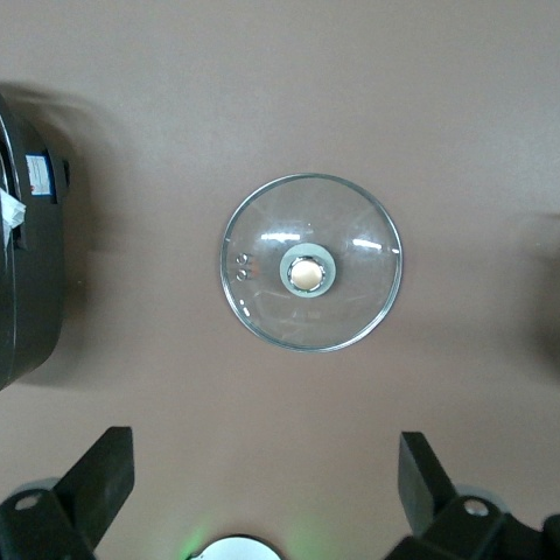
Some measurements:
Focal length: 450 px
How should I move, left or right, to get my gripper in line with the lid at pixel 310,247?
right

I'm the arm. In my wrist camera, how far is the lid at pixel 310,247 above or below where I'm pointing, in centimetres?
up 7.3 centimeters

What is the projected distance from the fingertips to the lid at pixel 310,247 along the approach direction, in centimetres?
41.3 centimeters

